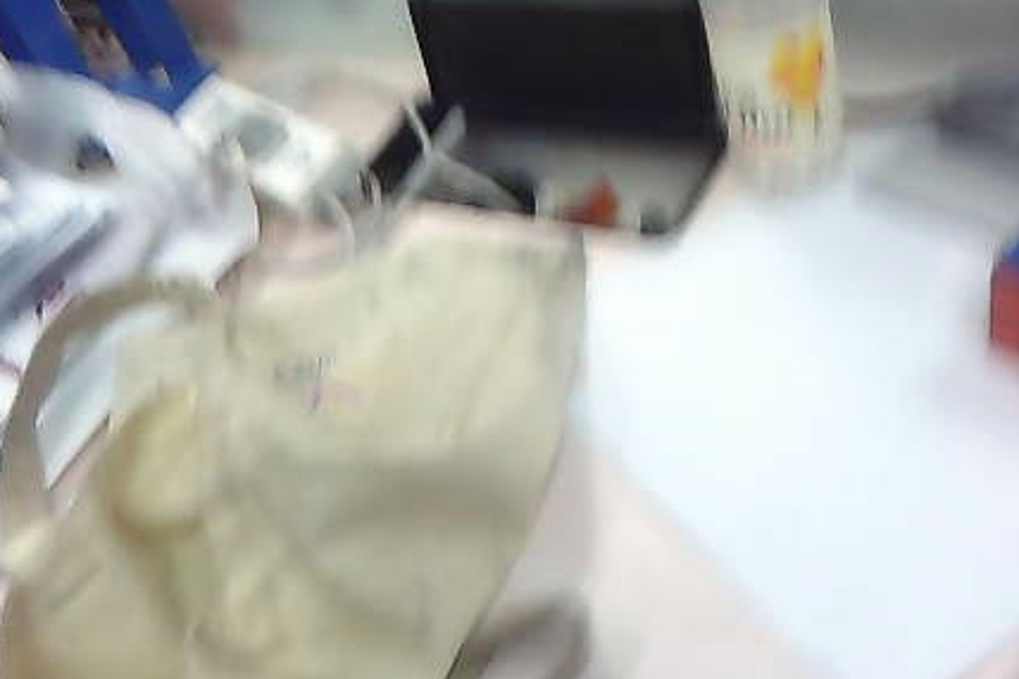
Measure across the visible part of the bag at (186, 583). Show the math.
Real size ≈ 24.0 cm
Edges: (12, 585), (500, 582)
Apparent size = √((500 − 12)² + (585 − 582)²) = 488 px
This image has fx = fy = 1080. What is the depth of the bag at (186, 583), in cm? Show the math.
Depth = focal length × real size ÷ apparent size = 1080 × 24.0 ÷ 488 = 53.1 cm
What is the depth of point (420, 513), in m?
0.512
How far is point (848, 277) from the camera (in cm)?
57.1
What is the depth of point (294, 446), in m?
0.527
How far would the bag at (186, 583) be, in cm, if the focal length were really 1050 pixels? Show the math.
Depth = focal length × real size ÷ apparent size = 1050 × 24.0 ÷ 488 = 51.6 cm
